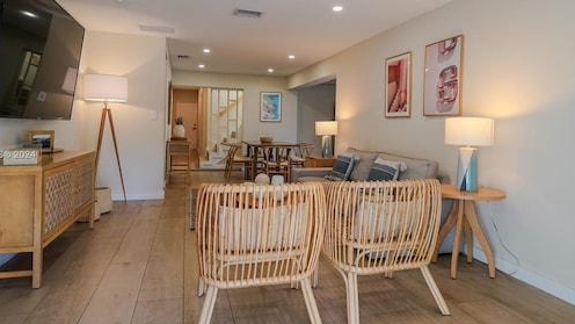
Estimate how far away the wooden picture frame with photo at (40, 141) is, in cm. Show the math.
Endpoints: (26, 141), (54, 141)
Physical size ≈ 23.6 cm
Apparent size = 54 - 26 = 28 px
Focal length ≈ 330 px
Depth = focal length · physical size / apparent size = 330 · 23.6 / 28 = 278.1 cm
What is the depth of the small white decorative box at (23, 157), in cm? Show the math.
Endpoints: (1, 157), (41, 155)
Physical size ≈ 25.4 cm
Apparent size = √((41 - 1)² + (157 - 155)²) = 40 px
Depth = focal length · physical size / apparent size = 330 · 25.4 / 40 = 209.6 cm
